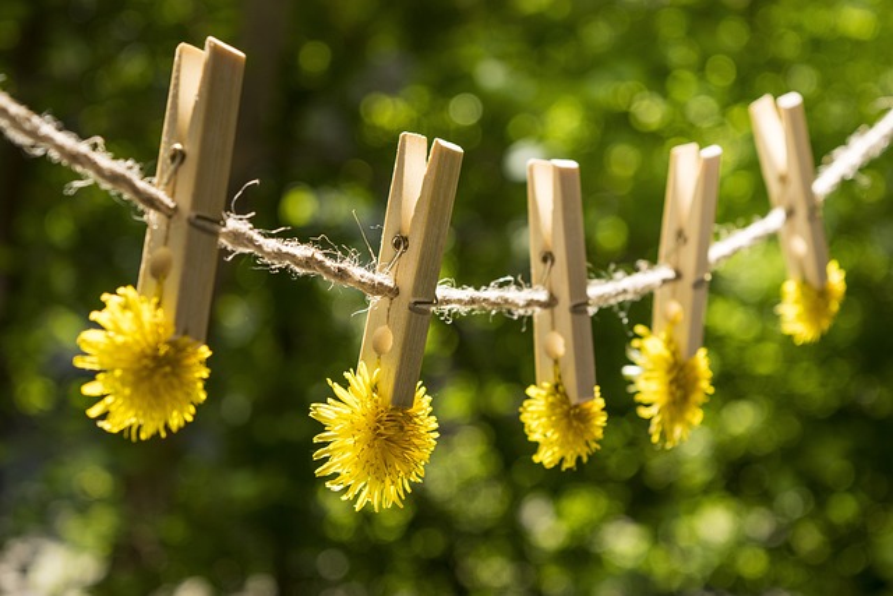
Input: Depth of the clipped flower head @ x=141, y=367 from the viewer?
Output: 14.6 inches
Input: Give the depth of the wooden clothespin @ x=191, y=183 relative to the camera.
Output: 15.1 inches
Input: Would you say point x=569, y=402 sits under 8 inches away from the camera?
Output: no
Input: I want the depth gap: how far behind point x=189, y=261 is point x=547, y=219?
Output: 4.5 inches
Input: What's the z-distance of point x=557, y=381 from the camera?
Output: 19.7 inches
